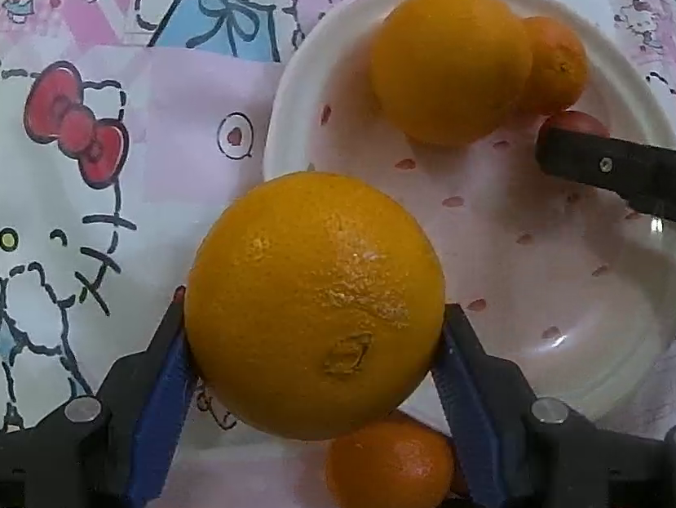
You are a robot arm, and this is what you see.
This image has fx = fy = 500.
Would the centre of the photo get closer to the pink plate seen at (572, 286) if the pink plate seen at (572, 286) were nudged slightly rightward?
Answer:
no
One statement says the pink plate seen at (572, 286) is right of the image centre; another says it is left. Which should be accepted, the second or the first?
Answer:
the first
